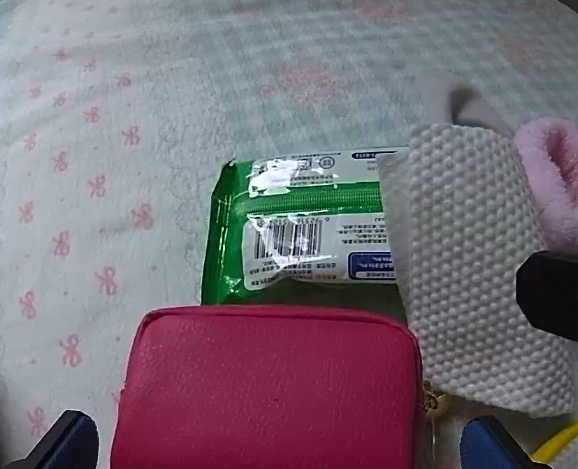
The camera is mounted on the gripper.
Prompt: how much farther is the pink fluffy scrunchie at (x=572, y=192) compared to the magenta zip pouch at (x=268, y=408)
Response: 36 mm

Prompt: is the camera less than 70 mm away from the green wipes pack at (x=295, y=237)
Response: no

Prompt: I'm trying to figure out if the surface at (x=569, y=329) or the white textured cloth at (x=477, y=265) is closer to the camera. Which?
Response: the surface at (x=569, y=329)

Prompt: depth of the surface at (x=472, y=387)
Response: 140 mm

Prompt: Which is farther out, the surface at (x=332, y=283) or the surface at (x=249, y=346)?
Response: the surface at (x=332, y=283)

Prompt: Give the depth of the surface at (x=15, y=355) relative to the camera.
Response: 171 mm

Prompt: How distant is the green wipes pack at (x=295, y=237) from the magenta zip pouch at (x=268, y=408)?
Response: 72 mm

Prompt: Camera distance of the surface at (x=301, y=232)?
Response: 169 mm

